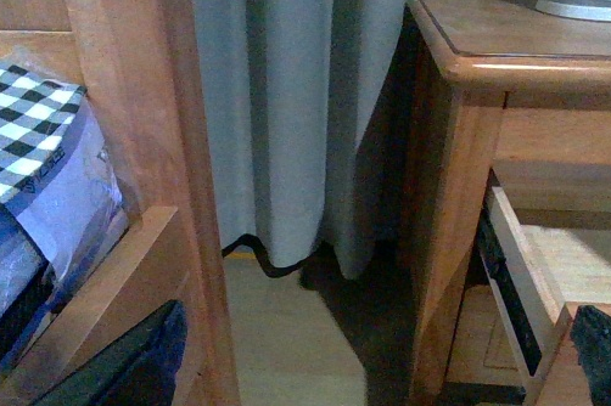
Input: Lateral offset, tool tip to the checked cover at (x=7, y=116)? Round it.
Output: left 19 centimetres
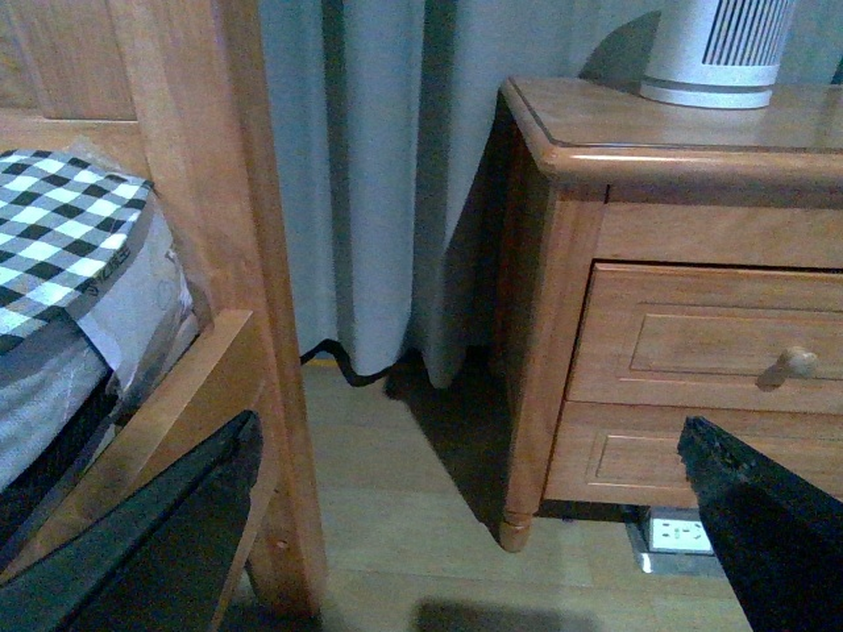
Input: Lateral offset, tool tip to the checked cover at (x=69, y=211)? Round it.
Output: left 19 centimetres
